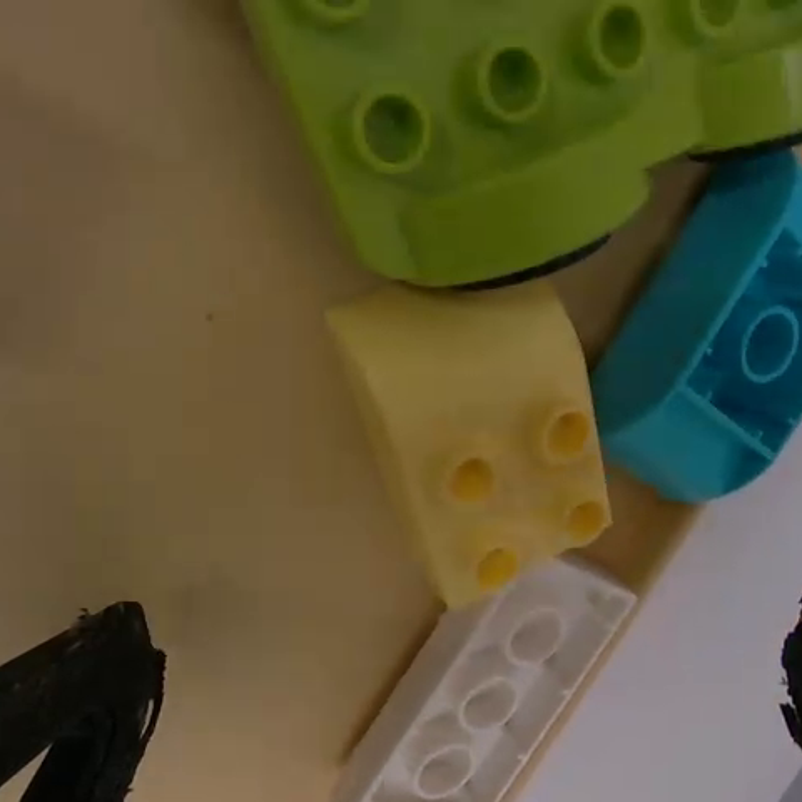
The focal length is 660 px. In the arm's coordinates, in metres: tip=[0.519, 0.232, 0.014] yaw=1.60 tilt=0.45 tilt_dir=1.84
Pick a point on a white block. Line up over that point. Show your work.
White block: pixel (483, 670)
Going straight down, the gripper lands at: (440, 605)
Error right in the image ≈ 0.011 m
Error up in the image ≈ -0.024 m
Image right, in the arm's axes = (cos(yaw), sin(yaw)) = (cos(1.60), sin(1.60)) = (-0.029, 1.000)
Image up, in the arm's axes = (-sin(yaw), cos(yaw)) = (-1.000, -0.029)
Move = error right × image right + error up × image up = 0.011 × (-0.029, 1.000) + (-0.024) × (-1.000, -0.029) = (0.024, 0.012) m
Goal = tip + move = (0.519, 0.232) + (0.024, 0.012) = (0.543, 0.244) m
Distance to move = √(0.024² + 0.012²) = 0.027 m
Already lined up (within 0.02 m)? 0.027 ≥ 0.02, so no
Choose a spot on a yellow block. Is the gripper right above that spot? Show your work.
Yellow block: pixel (418, 393)
Going straight down, the gripper lands at: (440, 605)
Error right in the image ≈ -0.002 m
Error up in the image ≈ 0.035 m
Image right, in the arm's axes = (cos(yaw), sin(yaw)) = (cos(1.60), sin(1.60)) = (-0.029, 1.000)
Image up, in the arm's axes = (-sin(yaw), cos(yaw)) = (-1.000, -0.029)
Move = error right × image right + error up × image up = -0.002 × (-0.029, 1.000) + 0.035 × (-1.000, -0.029) = (-0.035, -0.003) m
Goal = tip + move = (0.519, 0.232) + (-0.035, -0.003) = (0.484, 0.229) m
Distance to move = √((-0.035)² + (-0.003)²) = 0.035 m
Lined up (within 0.02 m)? 0.035 ≥ 0.02, so no
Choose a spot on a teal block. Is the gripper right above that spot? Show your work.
Teal block: pixel (684, 335)
Going straight down, the gripper lands at: (440, 605)
Error right in the image ≈ 0.044 m
Error up in the image ≈ 0.039 m
Image right, in the arm's axes = (cos(yaw), sin(yaw)) = (cos(1.60), sin(1.60)) = (-0.029, 1.000)
Image up, in the arm's axes = (-sin(yaw), cos(yaw)) = (-1.000, -0.029)
Move = error right × image right + error up × image up = 0.044 × (-0.029, 1.000) + 0.039 × (-1.000, -0.029) = (-0.040, 0.043) m
Goal = tip + move = (0.519, 0.232) + (-0.040, 0.043) = (0.479, 0.275) m
Distance to move = √((-0.040)² + 0.043²) = 0.059 m
Lined up (within 0.02 m)? 0.059 ≥ 0.02, so no
